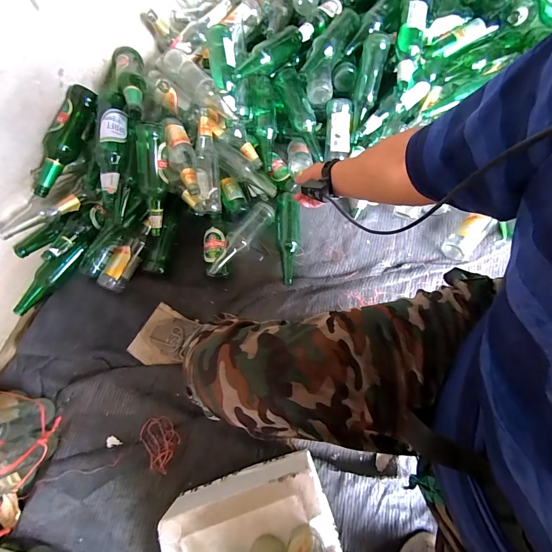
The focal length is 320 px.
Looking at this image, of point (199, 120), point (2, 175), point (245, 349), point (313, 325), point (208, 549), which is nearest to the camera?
point (245, 349)

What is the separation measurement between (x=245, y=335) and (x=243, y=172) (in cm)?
65.7

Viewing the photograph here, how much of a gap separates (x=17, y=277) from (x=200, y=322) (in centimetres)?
48.0

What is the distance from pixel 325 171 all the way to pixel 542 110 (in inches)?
17.42

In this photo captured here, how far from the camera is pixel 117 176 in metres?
0.708

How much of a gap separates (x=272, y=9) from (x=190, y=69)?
35.8 cm

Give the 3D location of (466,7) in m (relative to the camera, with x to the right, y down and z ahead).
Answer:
(0.522, -0.735, 0.874)

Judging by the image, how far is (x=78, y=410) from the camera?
800 millimetres

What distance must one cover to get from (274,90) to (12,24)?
0.588m

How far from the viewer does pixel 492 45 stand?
2.805ft

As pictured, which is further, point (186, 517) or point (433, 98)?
point (433, 98)

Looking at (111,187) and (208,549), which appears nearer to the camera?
(208,549)

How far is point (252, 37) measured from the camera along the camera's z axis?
967 millimetres

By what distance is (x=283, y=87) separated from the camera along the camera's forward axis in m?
0.906

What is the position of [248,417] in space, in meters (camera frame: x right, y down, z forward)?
(-0.028, 0.146, 0.329)

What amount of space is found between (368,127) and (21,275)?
0.994 metres

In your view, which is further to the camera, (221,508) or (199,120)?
(199,120)

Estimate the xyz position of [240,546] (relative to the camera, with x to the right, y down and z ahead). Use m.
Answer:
(-0.066, 0.511, 0.602)

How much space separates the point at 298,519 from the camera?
0.603 meters

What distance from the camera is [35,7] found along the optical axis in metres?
0.617

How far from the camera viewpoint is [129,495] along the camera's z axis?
74.2 centimetres

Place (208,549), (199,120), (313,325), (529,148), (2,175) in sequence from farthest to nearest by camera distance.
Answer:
(199,120)
(2,175)
(208,549)
(313,325)
(529,148)

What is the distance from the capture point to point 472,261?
2.832ft
